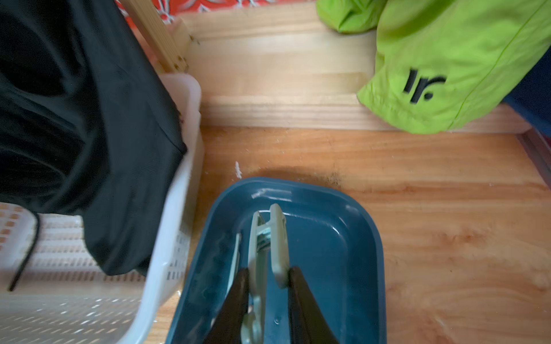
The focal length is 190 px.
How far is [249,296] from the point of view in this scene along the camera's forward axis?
3.58 inches

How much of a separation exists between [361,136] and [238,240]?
22.0 centimetres

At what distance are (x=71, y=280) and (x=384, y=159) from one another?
44.0cm

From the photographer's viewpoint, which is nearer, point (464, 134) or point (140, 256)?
point (140, 256)

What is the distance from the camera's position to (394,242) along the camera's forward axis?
0.22 meters

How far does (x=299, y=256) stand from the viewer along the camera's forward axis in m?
0.22

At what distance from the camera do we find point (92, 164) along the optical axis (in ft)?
0.70

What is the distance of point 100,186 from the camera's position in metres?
0.23

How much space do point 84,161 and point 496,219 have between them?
459 mm

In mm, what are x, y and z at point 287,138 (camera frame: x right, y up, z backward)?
(27, 44, -301)

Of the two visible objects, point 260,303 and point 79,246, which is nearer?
point 260,303

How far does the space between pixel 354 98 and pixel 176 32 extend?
0.39m

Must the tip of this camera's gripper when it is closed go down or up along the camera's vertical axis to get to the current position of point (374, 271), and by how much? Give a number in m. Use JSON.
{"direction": "down", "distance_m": 0.031}

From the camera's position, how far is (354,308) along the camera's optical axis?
187 mm

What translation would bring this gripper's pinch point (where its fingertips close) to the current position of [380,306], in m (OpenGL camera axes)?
(0.085, -0.049, -0.053)

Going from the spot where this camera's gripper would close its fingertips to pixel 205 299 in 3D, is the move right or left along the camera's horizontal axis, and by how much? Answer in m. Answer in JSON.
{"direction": "left", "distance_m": 0.066}

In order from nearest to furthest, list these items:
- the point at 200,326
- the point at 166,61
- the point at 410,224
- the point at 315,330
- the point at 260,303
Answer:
the point at 315,330 < the point at 260,303 < the point at 200,326 < the point at 410,224 < the point at 166,61

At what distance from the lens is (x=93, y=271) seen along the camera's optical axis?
251 mm

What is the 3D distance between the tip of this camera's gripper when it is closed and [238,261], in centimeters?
15.3

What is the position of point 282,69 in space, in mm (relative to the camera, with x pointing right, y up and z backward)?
(24, 171, -360)

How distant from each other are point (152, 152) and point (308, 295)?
0.18m

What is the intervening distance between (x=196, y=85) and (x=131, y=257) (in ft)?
0.63

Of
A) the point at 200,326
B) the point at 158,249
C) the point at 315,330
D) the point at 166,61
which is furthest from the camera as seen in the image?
the point at 166,61

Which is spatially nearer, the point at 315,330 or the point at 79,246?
the point at 315,330

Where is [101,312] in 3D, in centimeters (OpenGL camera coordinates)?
(-18.7, -15.0, -21.3)

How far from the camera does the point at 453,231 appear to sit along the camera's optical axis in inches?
8.53

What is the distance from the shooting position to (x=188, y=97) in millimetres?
223
